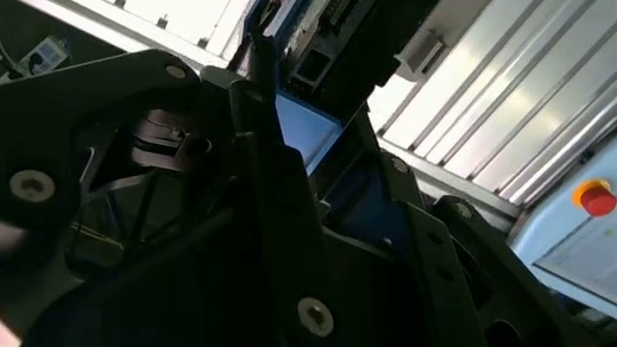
(1) Is the red stop button's width bigger than 6.8 cm?
Solution: No
(2) Depth of the red stop button from the viewer in centimetres?
Solution: Around 46.0 cm
